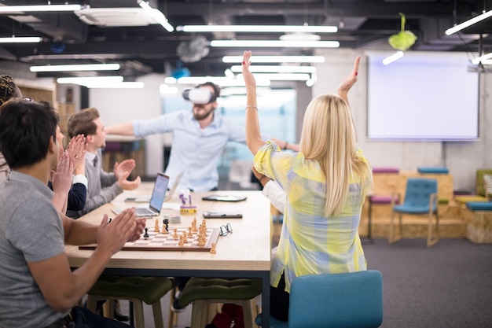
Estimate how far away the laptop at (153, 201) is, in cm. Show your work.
Endpoints: (115, 214), (165, 174)
Real span: about 40.8 cm
Span in the image = sqrt((165 - 115)^2 + (214 - 174)^2) = 64 px
Focal length: about 550 px
Distance from the camera = focal length * real span / span in the image = 550 * 40.8 / 64 = 350.6 cm
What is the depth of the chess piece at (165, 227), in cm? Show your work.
Endpoints: (166, 218), (165, 233)
Real span: about 7.7 cm
Span in the image = sqrt((166 - 165)^2 + (233 - 218)^2) = 15 px
Distance from the camera = focal length * real span / span in the image = 550 * 7.7 / 15 = 282.3 cm
